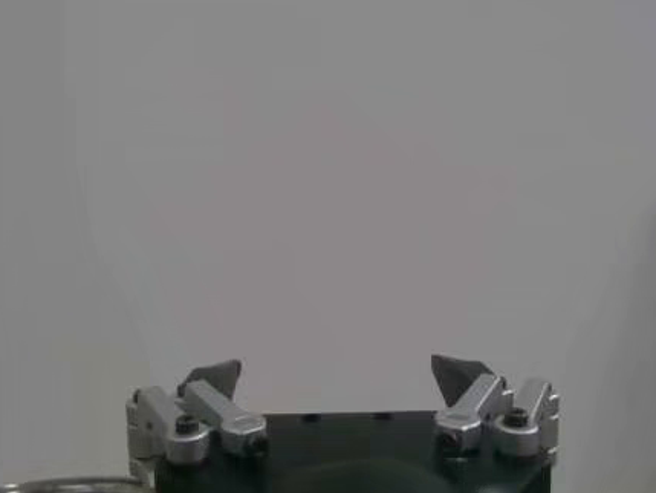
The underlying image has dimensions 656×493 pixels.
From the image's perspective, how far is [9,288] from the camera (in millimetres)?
649

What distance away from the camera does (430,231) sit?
0.65 meters

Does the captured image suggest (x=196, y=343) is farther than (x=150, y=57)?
No

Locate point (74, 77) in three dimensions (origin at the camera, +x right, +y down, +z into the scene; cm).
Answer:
(-35.6, -23.7, 70.7)

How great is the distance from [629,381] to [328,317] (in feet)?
1.24

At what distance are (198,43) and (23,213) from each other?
33.2 centimetres

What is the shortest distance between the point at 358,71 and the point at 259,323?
36.5 centimetres

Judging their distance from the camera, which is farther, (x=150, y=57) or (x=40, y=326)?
(x=150, y=57)

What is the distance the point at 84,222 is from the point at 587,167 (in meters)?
0.67

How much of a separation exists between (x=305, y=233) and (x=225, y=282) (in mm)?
120

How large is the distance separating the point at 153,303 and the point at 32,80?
1.201 feet

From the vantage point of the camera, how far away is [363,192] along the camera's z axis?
664 mm

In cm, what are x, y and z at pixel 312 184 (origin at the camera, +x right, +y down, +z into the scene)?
(-2.0, -8.1, 66.8)

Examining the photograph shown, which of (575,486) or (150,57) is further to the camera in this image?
(150,57)

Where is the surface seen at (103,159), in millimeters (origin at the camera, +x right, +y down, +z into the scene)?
(-304, -116, 680)

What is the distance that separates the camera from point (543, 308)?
2.063 ft

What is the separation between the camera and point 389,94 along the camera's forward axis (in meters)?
0.69

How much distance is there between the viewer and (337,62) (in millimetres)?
699

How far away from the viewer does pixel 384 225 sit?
65.5cm

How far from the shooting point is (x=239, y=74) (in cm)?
70.1

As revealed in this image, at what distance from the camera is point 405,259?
646 millimetres
